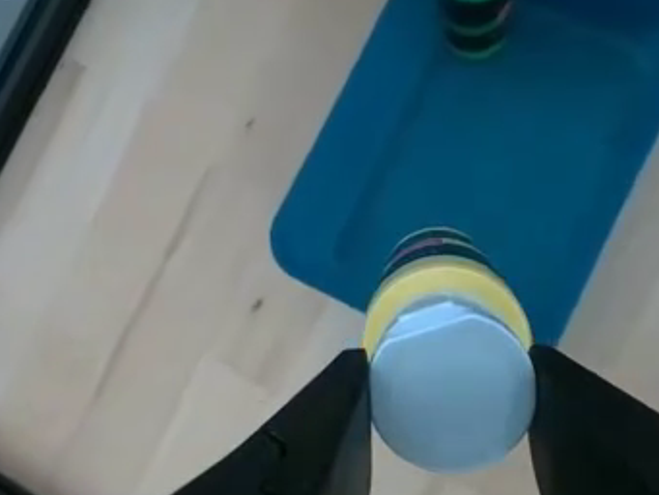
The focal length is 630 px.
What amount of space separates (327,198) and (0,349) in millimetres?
206

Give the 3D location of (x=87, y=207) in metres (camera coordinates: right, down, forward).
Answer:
(-0.133, -0.022, 0.362)

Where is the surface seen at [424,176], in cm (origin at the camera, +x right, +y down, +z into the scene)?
(4.9, -3.6, 32.0)

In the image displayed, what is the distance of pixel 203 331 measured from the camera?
33.7cm

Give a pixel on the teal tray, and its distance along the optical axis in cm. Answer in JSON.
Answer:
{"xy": [574, 136], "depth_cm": 30.5}

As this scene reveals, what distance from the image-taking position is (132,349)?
0.34 m

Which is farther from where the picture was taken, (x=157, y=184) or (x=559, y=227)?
(x=157, y=184)

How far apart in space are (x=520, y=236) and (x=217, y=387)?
0.17 metres

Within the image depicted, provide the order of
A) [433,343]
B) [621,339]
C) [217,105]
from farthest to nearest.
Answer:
[217,105] → [621,339] → [433,343]

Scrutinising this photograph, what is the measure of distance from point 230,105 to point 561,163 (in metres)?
0.18

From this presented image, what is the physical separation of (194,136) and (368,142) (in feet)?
0.33

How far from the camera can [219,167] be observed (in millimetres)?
347

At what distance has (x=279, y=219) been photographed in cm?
26.3

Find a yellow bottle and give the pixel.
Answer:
(447, 292)

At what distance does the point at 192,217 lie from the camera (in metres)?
0.35

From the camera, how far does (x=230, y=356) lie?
1.090 feet

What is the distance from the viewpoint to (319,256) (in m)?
0.32

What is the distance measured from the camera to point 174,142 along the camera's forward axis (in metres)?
0.35

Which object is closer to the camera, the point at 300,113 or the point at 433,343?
the point at 433,343
